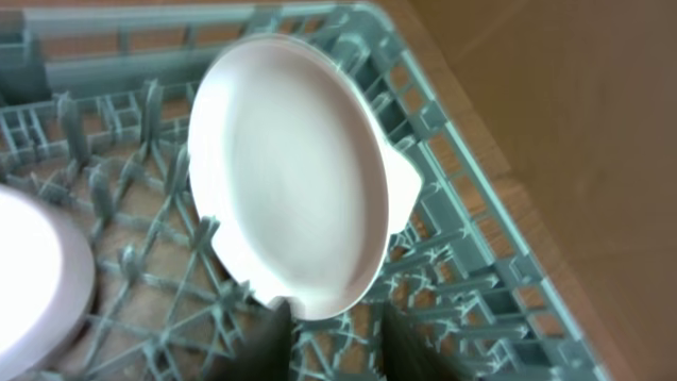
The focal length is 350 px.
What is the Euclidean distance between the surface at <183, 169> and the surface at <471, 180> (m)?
0.283 m.
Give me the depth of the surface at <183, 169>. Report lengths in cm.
28.5 cm.
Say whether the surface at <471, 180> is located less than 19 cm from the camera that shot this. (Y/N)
N.
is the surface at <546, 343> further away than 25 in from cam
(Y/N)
N.
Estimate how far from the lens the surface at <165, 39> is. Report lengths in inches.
11.0 in.
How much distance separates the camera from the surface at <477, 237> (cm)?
38.2 cm.
